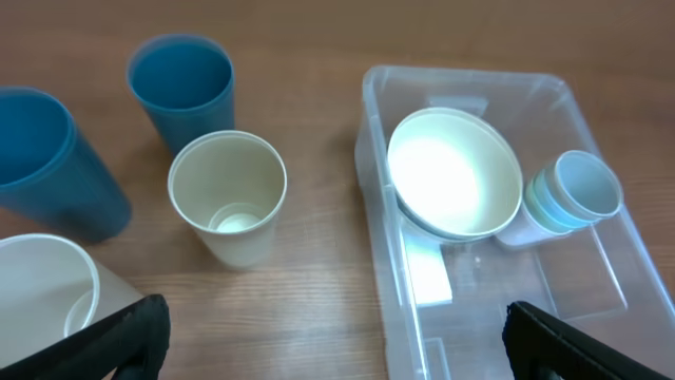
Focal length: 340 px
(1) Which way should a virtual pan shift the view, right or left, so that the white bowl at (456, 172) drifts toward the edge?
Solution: Left.
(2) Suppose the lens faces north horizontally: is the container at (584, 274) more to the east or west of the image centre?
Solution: East.
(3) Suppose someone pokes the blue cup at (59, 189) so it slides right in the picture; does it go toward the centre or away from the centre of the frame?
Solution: Toward the centre.
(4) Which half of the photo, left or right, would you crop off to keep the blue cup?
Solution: Right.
